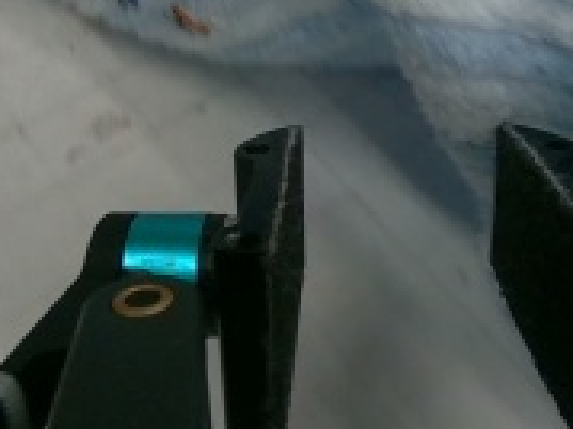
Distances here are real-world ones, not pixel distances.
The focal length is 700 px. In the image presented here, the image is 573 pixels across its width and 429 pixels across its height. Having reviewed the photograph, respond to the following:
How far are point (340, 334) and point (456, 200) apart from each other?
0.127 feet

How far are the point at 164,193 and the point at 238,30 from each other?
1.53 inches

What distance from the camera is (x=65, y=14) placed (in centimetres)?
17.4

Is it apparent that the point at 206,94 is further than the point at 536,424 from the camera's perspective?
Yes

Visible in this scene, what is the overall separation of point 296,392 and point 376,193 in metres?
0.044

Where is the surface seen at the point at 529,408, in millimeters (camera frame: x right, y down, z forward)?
(44, 34, 125)

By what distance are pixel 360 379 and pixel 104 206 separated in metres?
0.063

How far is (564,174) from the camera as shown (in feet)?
0.279

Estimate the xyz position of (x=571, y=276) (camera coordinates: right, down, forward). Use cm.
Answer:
(3.3, 0.7, 7.8)

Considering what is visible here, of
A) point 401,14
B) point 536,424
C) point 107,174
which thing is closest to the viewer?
point 401,14

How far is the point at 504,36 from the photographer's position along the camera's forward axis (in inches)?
3.87

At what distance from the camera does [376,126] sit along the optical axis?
0.155 meters

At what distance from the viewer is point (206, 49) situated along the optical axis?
160 mm

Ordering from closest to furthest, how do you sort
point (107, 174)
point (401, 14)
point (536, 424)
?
1. point (401, 14)
2. point (536, 424)
3. point (107, 174)

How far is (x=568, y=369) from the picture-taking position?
80 mm

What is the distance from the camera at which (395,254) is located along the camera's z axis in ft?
0.459

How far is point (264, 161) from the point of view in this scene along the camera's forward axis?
9.1 centimetres

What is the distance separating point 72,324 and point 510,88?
0.070m

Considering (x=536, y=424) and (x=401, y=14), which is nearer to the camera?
(x=401, y=14)

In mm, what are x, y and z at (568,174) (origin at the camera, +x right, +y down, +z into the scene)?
(35, -5, 85)

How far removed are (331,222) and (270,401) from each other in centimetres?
6.9

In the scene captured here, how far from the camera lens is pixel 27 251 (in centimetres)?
14.2

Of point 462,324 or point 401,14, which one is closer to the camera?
point 401,14
